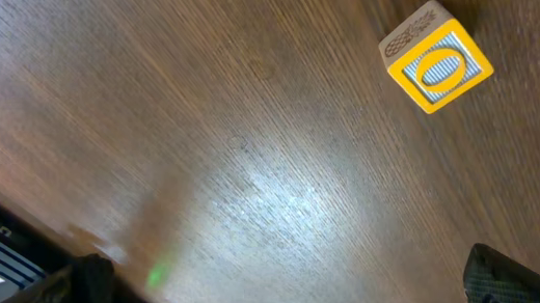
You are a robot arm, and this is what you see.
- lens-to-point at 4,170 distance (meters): 0.25
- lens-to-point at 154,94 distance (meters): 0.19
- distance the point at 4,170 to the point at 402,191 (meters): 0.29
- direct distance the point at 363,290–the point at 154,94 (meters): 0.23
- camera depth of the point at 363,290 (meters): 0.28
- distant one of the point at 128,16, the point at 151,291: point at 151,291
